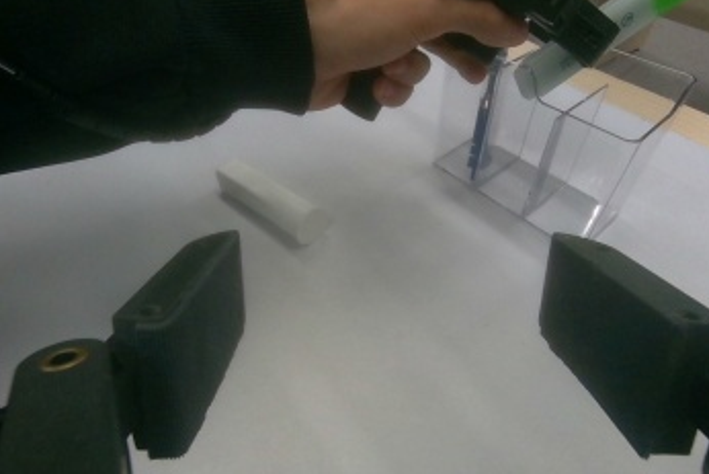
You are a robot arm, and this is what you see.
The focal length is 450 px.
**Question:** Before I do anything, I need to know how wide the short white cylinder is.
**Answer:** Maybe 2.5 cm.

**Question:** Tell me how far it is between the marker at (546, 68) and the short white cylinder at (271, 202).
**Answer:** Approximately 18.5 cm.

